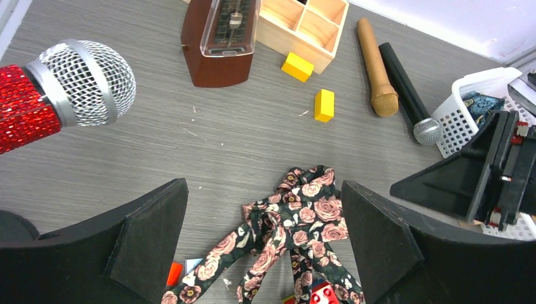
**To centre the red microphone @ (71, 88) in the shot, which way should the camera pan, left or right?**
Left

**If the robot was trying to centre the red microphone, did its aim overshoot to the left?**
No

